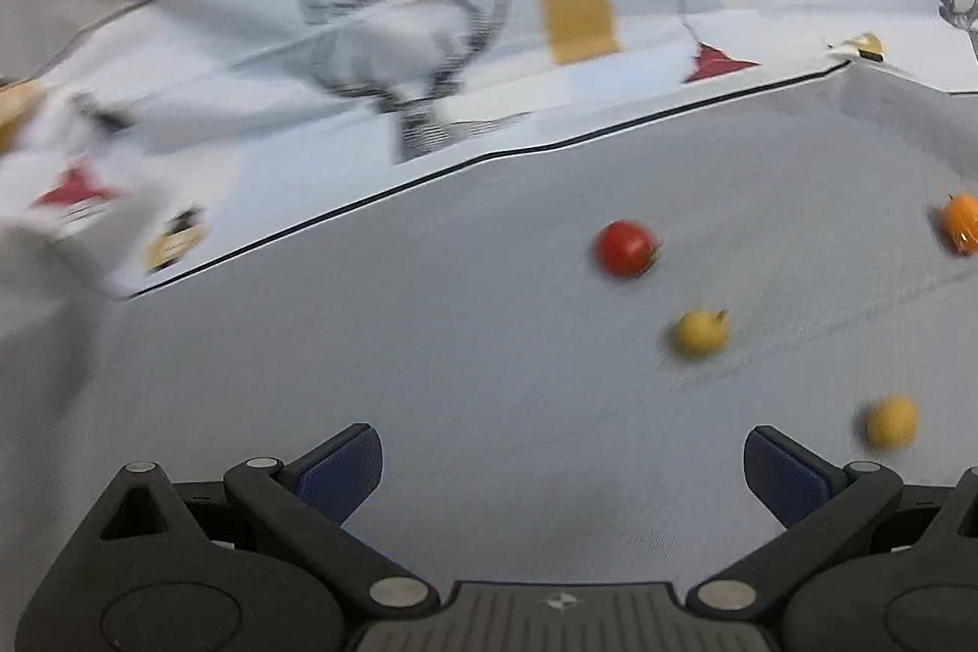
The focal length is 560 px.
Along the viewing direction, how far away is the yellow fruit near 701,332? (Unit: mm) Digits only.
272
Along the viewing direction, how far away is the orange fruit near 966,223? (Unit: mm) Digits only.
298
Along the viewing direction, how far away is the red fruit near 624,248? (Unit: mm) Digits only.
306
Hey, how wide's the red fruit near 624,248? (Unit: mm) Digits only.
35
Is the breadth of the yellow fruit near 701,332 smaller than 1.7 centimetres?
Nope.
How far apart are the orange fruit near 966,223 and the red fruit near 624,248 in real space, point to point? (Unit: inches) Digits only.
9.1
